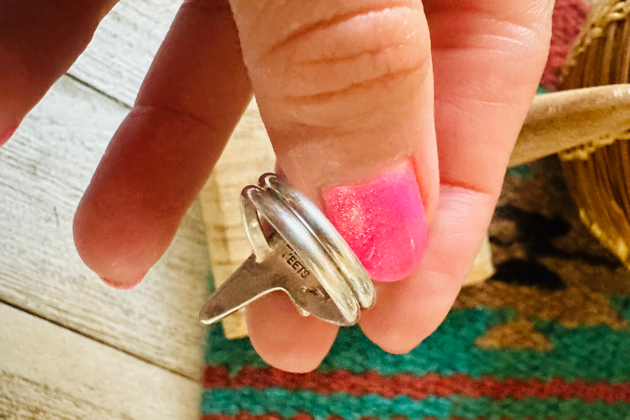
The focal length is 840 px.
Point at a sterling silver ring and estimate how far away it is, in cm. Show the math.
Pixel: (293, 260)
Endpoints: (243, 221), (366, 307)
Span in pixels = sqrt((366 - 243)^2 + (307 - 221)^2) = 150 px
Physical span ≈ 1.8 cm
Depth = focal length * physical span / span in pixels = 840 * 1.8 / 150 = 10.1 cm
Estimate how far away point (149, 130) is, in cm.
12.4
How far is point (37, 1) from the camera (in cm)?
12.1
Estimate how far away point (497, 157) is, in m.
0.121
